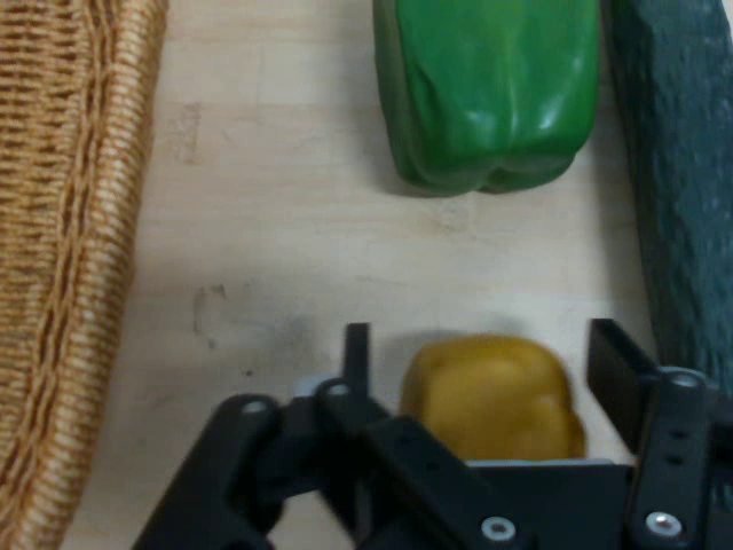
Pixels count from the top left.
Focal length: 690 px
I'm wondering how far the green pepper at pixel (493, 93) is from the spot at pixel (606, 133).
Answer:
0.077 metres
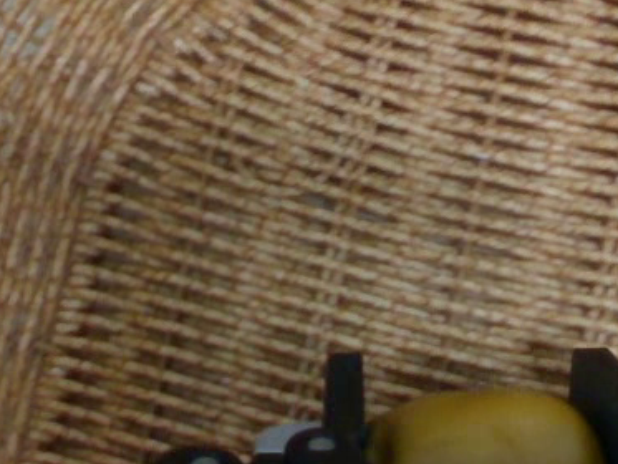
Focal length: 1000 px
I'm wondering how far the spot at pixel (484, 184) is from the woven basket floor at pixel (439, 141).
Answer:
0.014 metres
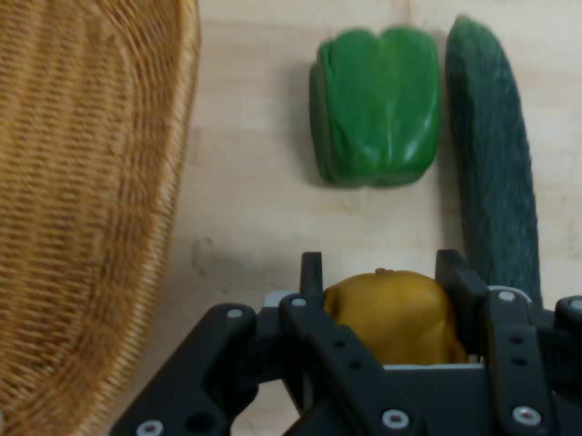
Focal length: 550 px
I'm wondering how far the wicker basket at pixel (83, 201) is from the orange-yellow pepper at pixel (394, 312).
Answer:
0.211 metres
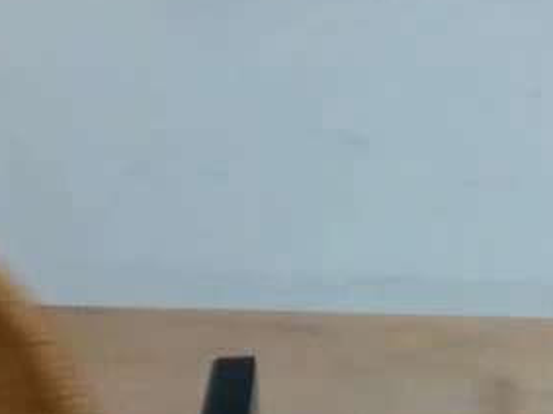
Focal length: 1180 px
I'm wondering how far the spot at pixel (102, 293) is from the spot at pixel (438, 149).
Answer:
0.142 metres
